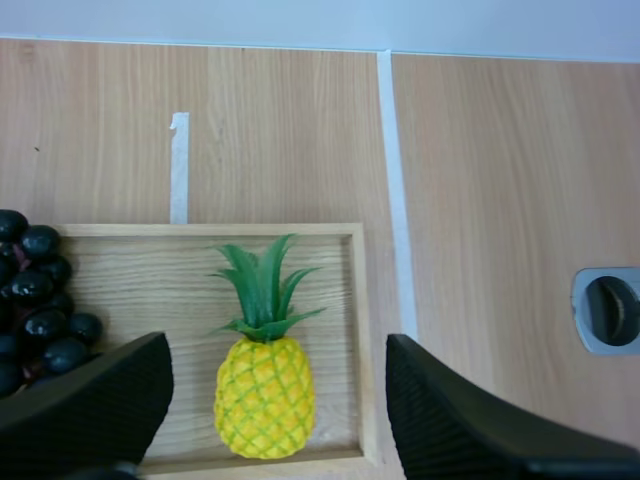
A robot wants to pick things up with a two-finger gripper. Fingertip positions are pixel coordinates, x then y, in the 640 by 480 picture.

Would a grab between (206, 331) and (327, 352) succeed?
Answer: Yes

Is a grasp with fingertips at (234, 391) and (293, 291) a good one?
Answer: No

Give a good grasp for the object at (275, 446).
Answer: [[207, 341], [321, 338]]

